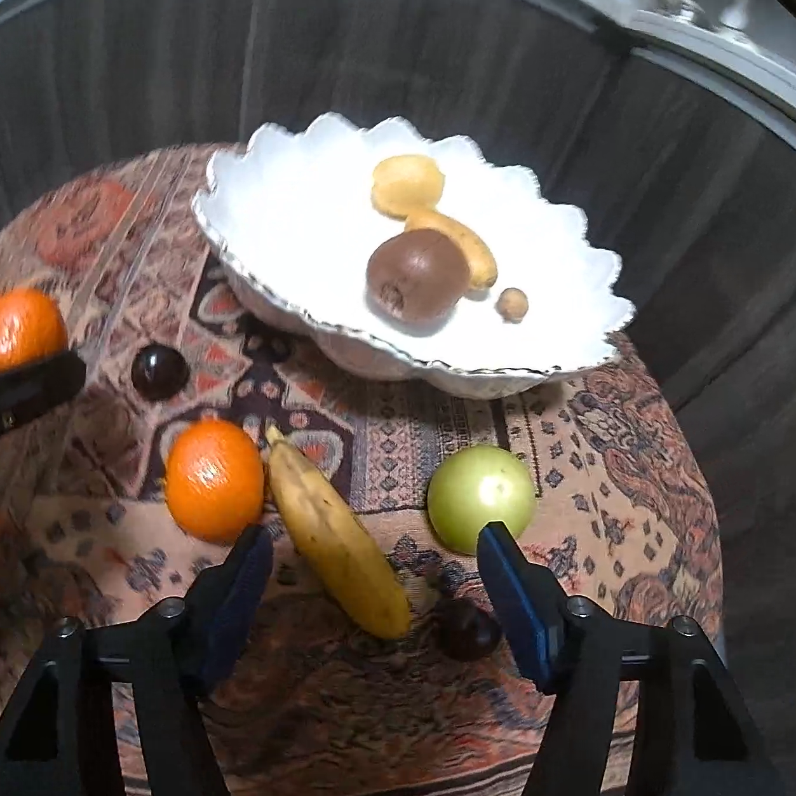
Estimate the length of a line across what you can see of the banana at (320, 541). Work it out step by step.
Actual span ≈ 2.5 cm
Endpoints: (302, 555), (355, 516)
Span in pixels = √((355 - 302)² + (555 - 516)²) = 66 px
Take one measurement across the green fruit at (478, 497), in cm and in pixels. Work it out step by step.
Actual span ≈ 4.5 cm
Endpoints: (429, 517), (530, 477)
Span in pixels = √((530 - 429)² + (517 - 477)²) = 109 px
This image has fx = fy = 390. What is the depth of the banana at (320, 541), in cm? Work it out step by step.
Distance from the camera = focal length × actual span / span in pixels = 390 × 2.5 / 66 = 14.8 cm
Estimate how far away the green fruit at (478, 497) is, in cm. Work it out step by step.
Distance from the camera = focal length × actual span / span in pixels = 390 × 4.5 / 109 = 16.1 cm
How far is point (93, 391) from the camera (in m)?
0.17
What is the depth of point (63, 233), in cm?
21.9
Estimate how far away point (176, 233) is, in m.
0.24
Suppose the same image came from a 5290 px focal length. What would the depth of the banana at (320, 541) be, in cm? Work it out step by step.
Distance from the camera = focal length × actual span / span in pixels = 5290 × 2.5 / 66 = 200.4 cm
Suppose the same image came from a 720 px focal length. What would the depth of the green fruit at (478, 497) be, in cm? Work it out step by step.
Distance from the camera = focal length × actual span / span in pixels = 720 × 4.5 / 109 = 29.7 cm
